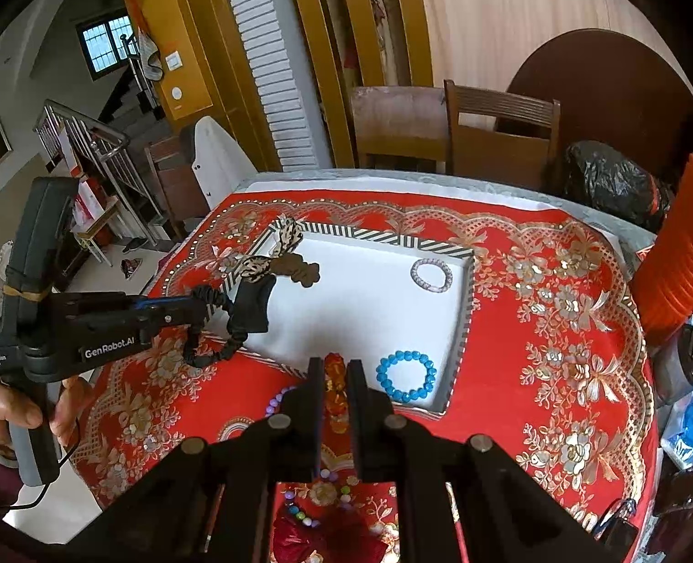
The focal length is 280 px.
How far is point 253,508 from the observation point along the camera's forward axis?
4.2 cm

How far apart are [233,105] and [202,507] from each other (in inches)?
50.78

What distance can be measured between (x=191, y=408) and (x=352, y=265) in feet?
1.000

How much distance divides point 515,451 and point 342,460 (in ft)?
0.607

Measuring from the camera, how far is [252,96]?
952mm

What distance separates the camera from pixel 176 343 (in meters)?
0.365

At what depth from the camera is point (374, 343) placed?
325 mm

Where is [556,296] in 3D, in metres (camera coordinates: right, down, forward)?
(0.309, 0.018, 0.325)

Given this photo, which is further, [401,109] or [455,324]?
[401,109]

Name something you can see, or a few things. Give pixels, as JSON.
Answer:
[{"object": "scrunchie", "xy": [216, 343]}, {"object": "dark red tassel", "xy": [329, 544]}]

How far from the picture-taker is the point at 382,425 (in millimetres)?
76

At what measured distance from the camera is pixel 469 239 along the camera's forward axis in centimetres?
42.1

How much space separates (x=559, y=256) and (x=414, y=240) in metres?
0.263

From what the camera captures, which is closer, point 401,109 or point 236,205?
point 236,205

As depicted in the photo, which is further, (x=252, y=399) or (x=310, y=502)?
(x=252, y=399)

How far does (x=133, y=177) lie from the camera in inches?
66.32

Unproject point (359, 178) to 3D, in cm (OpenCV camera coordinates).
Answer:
(3.1, -22.7, 59.0)

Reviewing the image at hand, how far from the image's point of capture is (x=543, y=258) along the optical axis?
0.372 metres
